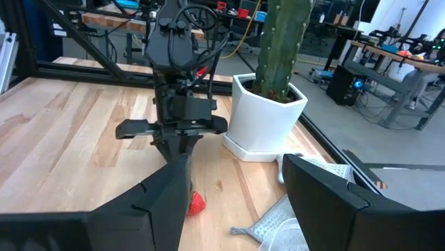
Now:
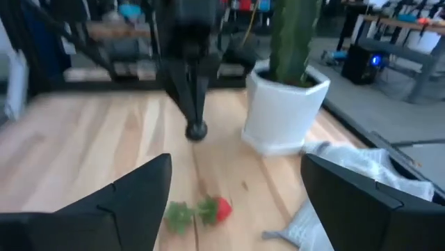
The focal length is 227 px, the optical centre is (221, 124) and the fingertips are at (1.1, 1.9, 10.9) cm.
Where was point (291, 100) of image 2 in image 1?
[271, 111]
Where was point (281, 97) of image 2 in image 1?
[263, 107]
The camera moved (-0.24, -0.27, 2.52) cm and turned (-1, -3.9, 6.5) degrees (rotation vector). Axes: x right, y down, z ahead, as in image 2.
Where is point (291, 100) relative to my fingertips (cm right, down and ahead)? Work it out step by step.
Match in image 1: (271, 111)
Lens distortion: small
Corrected for the turn = (271, 111) rotated by (1, 3.9, -6.5) degrees = (285, 100)
Disparity in x = 285 − 291 = -6 px, too small to triangulate
Estimated depth ≈ 34.7 cm
Right of the camera = (x − centre x) × depth / focal length = (291 − 221) × 34.7 / 227 = 10.7 cm
Down from the camera = (y − centre y) × depth / focal length = (100 − 124) × 34.7 / 227 = -3.7 cm
Offset = (right, down, depth) − fingertips = (10.7, -3.7, 34.7) − (1.1, 1.9, 10.9) = (9.6, -5.6, 23.8) cm
Between the fingers? no
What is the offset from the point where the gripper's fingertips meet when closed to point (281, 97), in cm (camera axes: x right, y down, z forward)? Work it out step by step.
Match in image 1: (263, 107)
Lens distortion: small
Corrected for the turn = (263, 107) rotated by (1, 3.9, -6.5) degrees = (277, 97)
Disparity in x = 277 − 281 = -4 px, too small to triangulate
Estimated depth ≈ 34.6 cm
Right of the camera ≈ 9.3 cm
Down from the camera ≈ -4.2 cm
Offset = (right, down, depth) − fingertips = (9.3, -4.2, 34.6) − (1.1, 1.9, 10.9) = (8.2, -6.1, 23.7) cm
Between the fingers? no
